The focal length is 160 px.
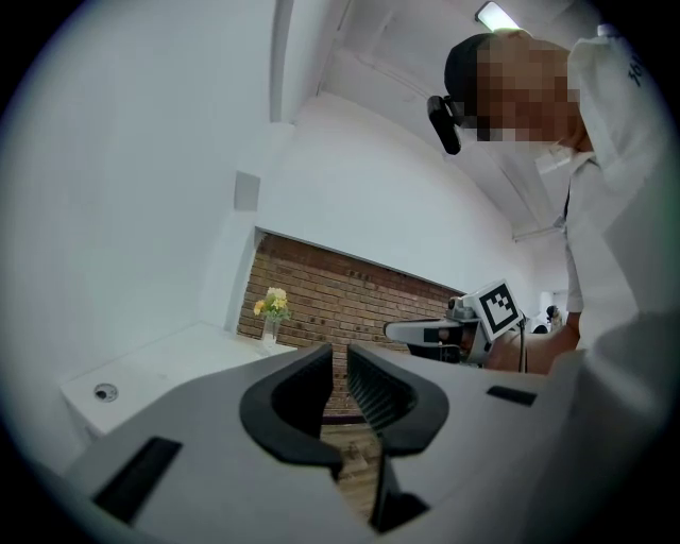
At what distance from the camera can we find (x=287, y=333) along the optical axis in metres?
1.052

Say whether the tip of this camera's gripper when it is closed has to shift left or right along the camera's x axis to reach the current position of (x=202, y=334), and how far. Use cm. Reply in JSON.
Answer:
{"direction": "left", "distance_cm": 67.4}

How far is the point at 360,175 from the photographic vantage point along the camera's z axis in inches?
44.62

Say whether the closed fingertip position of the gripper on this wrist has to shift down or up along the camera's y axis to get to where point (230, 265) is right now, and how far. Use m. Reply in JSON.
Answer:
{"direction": "up", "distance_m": 0.091}

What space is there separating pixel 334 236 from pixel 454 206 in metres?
1.415

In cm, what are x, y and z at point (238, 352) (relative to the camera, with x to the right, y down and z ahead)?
(-45.4, 36.2, 60.8)

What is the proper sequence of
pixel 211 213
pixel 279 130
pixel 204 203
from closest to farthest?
1. pixel 204 203
2. pixel 211 213
3. pixel 279 130

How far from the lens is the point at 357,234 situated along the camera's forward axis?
3.586 ft

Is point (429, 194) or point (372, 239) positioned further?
point (429, 194)

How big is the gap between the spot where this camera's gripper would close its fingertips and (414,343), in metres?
0.116

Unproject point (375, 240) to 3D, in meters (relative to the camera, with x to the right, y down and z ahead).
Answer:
(0.258, -0.225, 1.129)

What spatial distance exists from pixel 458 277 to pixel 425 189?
918 millimetres

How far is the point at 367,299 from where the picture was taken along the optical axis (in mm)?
1238

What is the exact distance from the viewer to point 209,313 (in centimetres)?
74.8

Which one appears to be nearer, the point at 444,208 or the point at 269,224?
the point at 269,224

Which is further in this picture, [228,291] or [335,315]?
[335,315]

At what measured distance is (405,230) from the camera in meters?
1.214

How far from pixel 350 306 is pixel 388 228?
658 millimetres

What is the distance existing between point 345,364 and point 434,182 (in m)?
1.906

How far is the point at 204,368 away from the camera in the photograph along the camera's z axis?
15.51 inches

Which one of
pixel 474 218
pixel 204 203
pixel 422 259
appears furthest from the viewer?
pixel 474 218

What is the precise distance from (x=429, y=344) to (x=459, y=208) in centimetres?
195.6

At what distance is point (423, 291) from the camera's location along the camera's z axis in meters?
1.400

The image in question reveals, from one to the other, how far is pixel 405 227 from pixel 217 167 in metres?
1.272

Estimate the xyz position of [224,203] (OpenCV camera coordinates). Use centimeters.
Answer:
(-61.6, -36.7, 71.6)

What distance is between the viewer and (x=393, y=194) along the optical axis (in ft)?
3.964

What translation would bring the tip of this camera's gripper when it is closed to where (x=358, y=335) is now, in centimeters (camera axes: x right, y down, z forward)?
(13.8, 44.2, 108.8)
